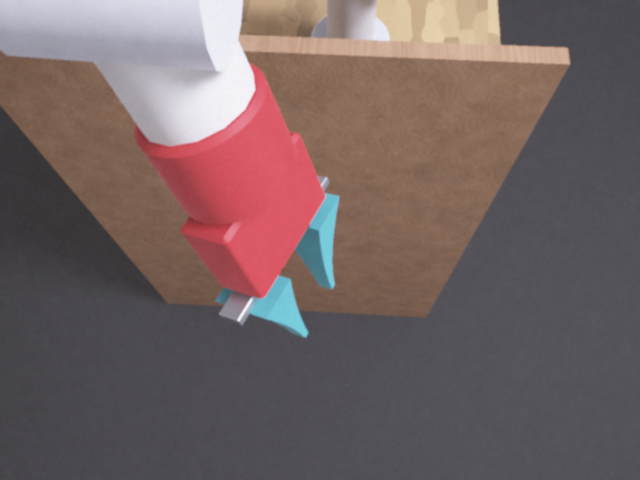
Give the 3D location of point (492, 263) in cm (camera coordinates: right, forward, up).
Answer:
(42.2, 145.8, -5.8)

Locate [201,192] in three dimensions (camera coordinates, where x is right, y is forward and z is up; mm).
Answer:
(-57, 284, 23)

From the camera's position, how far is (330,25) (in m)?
0.723

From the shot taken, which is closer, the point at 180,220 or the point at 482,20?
the point at 482,20

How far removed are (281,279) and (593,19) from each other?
1.757 meters

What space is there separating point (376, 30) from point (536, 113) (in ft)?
0.792

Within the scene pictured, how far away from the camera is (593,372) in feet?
4.438

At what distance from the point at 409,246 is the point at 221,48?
807mm

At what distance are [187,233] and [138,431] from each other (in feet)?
3.728

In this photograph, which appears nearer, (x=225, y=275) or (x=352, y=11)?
(x=225, y=275)

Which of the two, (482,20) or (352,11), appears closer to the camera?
(352,11)

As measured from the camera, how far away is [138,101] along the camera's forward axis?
0.250m

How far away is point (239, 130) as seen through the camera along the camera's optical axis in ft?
0.871

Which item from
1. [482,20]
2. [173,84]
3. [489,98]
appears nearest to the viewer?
[173,84]

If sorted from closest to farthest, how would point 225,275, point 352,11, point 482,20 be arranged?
point 225,275 → point 352,11 → point 482,20

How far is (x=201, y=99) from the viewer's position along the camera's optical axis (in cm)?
25.2

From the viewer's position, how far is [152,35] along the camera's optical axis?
0.212 m

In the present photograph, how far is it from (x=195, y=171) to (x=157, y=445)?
1.174 meters

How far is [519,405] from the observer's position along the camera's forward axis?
1326 millimetres

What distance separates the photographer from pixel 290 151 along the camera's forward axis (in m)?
0.303

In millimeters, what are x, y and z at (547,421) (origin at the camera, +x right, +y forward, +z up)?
(501, 1312, -400)

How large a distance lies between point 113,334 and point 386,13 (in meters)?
0.975

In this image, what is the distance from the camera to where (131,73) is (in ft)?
0.780
